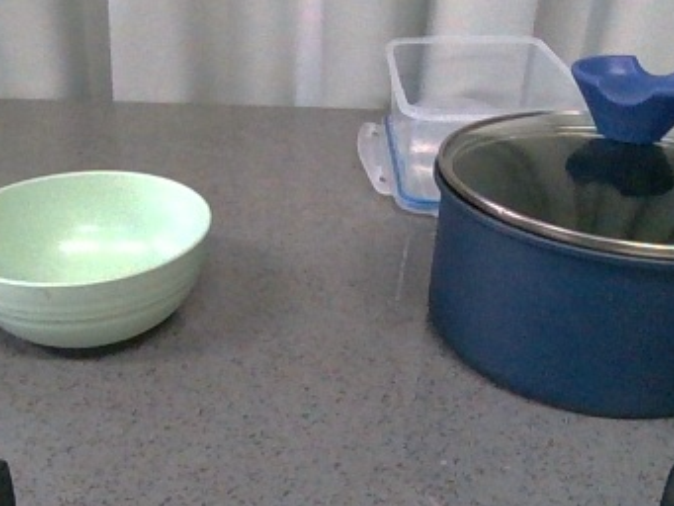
deeper object, the green bowl seen at (78,255) vs the spot at pixel (578,479):
the green bowl seen at (78,255)
camera depth of the spot at pixel (165,338):
0.398 metres
the spot at pixel (433,28) z distance from camera:
0.751 metres
the spot at pixel (455,311) depth value:
0.390 metres
